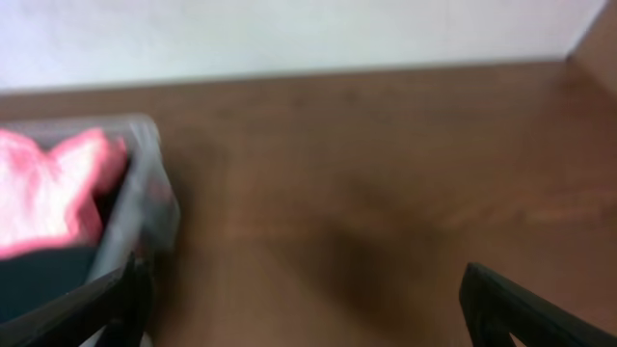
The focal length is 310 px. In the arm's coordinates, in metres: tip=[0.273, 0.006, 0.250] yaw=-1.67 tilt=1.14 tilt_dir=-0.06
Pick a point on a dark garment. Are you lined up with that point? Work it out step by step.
Dark garment: at (43, 274)
Spot straight below the gripper: below the picture
Gap right in the picture: about -0.218 m
Gap up in the picture: about 0.062 m
Picture right, in the arm's axes = (cos(yaw), sin(yaw)) = (cos(-1.67), sin(-1.67)) = (-0.099, -0.995)
Picture up, in the arm's axes = (-sin(yaw), cos(yaw)) = (0.995, -0.099)
Move = gap right * picture right + gap up * picture up = -0.218 * (-0.099, -0.995) + 0.062 * (0.995, -0.099) = (0.083, 0.211) m
Target = tip + move = (0.273, 0.006) + (0.083, 0.211) = (0.356, 0.217) m
Length of the move = sqrt(0.083^2 + 0.211^2) = 0.227 m
Lined up (within 0.02 m)? 0.227 >= 0.02, so no
